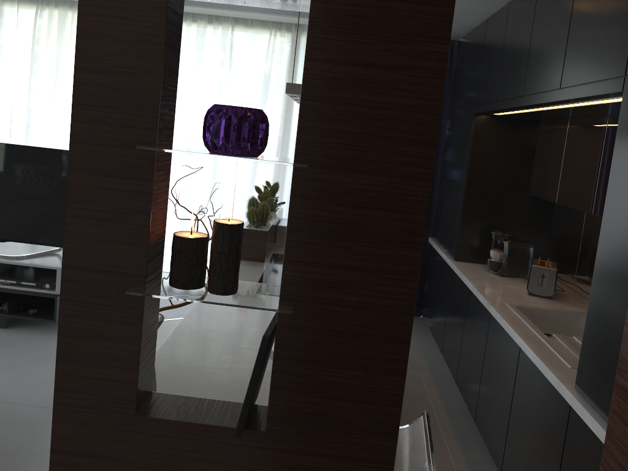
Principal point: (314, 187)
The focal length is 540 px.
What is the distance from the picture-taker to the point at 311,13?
104 centimetres

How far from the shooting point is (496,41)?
3.59m

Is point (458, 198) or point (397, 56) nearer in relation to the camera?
point (397, 56)

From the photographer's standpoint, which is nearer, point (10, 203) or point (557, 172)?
point (557, 172)

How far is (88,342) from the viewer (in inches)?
44.3

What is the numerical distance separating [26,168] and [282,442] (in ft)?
11.2

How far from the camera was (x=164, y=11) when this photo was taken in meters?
1.05

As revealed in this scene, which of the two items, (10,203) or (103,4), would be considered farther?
(10,203)

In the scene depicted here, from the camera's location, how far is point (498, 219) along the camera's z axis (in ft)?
13.2

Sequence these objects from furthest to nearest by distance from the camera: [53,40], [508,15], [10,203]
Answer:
[53,40] → [10,203] → [508,15]

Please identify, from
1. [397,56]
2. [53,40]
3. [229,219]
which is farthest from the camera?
[53,40]

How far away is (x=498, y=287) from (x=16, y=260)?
3.23 meters

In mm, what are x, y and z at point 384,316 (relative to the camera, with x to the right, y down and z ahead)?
(142, 262, 1094)

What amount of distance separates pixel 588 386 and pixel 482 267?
204cm

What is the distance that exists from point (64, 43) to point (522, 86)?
4163 mm

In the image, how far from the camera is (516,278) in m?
3.71

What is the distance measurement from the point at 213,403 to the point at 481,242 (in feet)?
10.5

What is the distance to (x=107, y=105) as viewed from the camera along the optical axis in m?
1.07

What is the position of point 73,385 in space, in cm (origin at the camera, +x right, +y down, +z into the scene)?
(-50, 42, 113)

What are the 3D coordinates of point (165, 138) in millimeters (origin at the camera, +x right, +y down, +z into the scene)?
(-310, -100, 1128)

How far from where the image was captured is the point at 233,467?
1.14 meters

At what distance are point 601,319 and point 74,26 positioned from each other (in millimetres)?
4966

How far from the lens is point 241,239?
1128mm
